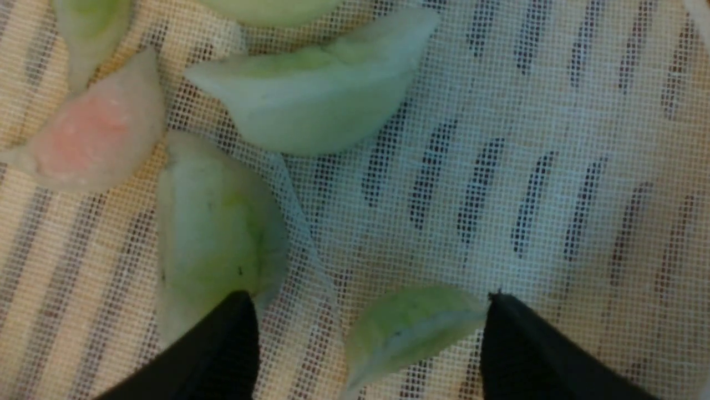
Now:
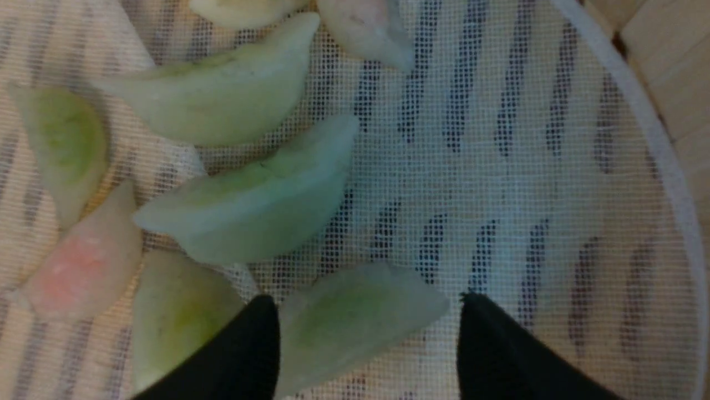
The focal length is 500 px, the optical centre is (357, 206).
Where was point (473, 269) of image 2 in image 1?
[522, 198]
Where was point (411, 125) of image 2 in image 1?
[481, 39]
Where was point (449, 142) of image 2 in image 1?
[519, 63]
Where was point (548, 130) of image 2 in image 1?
[622, 67]
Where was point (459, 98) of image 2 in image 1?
[535, 16]
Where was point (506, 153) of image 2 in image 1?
[576, 84]
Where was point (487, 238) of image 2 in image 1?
[542, 168]
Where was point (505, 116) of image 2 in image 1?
[580, 46]
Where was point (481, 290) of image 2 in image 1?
[526, 220]
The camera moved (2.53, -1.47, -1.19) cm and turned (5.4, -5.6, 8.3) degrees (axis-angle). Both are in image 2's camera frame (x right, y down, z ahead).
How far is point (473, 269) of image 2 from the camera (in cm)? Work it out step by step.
Match in image 1: (522, 198)
Lens distortion: small
Without the rotation = (522, 198) rotated by (-5.4, 5.6, -8.3) degrees = (579, 217)
Shift in x = 579 - 473 = 106 px
Pixels from centre = 579 - 357 = 222 px
Depth = (focal length · move right - pixels from centre · move ahead) / shift = (500 · 2.53 - 222 · (-1.19)) / 106 = (1265 - (-264.18)) / 106 = 1529.18 / 106 = 14.4 cm
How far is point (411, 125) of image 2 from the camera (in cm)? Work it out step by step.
Match in image 1: (481, 39)
Lens distortion: small
Without the rotation = (481, 39) rotated by (-5.4, 5.6, -8.3) degrees = (507, 67)
Shift in x = 507 - 411 = 96 px
Pixels from centre = 507 - 357 = 150 px
Depth = (focal length · move right - pixels from centre · move ahead) / shift = (500 · 2.53 - 150 · (-1.19)) / 96 = (1265 - (-178.5)) / 96 = 1443.5 / 96 = 15.0 cm
